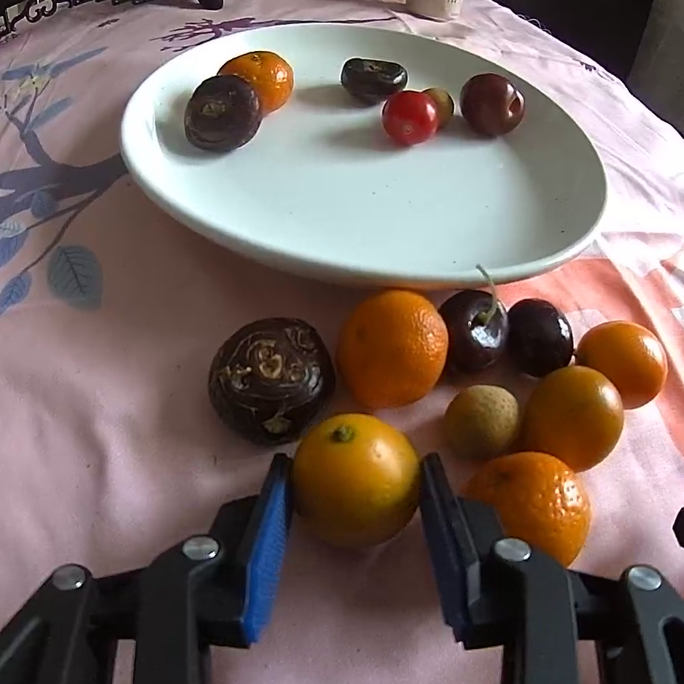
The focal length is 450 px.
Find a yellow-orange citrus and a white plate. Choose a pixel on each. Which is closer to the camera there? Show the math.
Yellow-orange citrus: at (356, 480), depth ≈ 10.4 cm
White plate: at (355, 202), depth ≈ 19.6 cm
Comparison: 10.4 < 19.6
Closer: yellow-orange citrus
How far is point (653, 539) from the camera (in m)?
0.133
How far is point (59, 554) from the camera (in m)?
0.109
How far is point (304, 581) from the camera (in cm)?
11.8
